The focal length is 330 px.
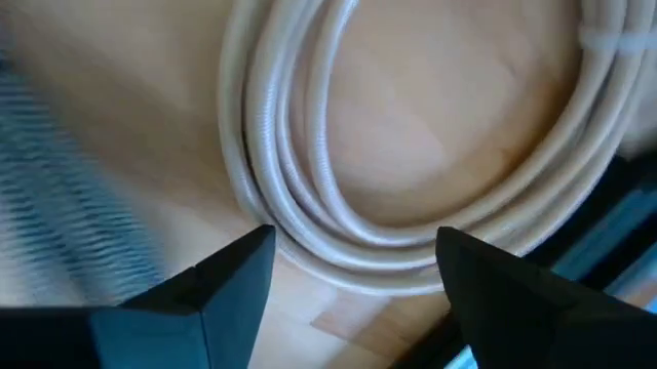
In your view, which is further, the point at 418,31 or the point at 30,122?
the point at 418,31

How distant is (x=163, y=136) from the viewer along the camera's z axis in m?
0.09

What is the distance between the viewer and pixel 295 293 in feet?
0.42

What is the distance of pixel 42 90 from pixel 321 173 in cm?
7.3

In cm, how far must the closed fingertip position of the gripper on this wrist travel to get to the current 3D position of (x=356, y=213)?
1.3

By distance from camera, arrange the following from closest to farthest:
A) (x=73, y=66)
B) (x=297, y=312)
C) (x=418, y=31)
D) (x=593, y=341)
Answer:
(x=593, y=341)
(x=73, y=66)
(x=418, y=31)
(x=297, y=312)

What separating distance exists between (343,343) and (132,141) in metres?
0.12

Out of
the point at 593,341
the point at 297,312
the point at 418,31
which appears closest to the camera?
the point at 593,341

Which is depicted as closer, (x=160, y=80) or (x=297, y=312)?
(x=160, y=80)

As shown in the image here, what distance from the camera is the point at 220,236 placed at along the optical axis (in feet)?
0.35

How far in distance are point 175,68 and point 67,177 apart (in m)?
0.04

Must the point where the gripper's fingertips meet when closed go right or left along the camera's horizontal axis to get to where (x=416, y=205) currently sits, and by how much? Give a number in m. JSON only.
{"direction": "right", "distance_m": 0.024}

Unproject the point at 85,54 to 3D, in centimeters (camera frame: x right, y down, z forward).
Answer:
(-5.5, -2.9, 7.5)

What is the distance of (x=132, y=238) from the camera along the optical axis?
0.10m

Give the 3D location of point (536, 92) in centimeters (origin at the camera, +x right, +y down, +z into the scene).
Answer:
(7.9, -3.4, 12.4)

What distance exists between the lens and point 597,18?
0.370 feet

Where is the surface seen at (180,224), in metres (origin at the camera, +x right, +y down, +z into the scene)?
(-0.045, 0.013, 0.101)

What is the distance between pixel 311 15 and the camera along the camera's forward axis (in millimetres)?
86

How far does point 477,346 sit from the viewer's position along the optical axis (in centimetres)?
8.3

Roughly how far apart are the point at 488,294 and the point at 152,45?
0.10 m

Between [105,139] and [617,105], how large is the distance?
17.3 centimetres

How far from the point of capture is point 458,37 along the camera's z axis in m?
0.10

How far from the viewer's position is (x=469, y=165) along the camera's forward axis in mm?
130

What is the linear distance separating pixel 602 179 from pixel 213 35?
6.83 inches

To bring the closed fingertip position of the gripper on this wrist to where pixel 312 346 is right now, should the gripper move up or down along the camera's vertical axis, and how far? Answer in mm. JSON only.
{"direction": "down", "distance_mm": 53}

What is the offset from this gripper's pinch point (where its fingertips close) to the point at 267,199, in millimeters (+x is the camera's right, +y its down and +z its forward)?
(-29, -13, -5)
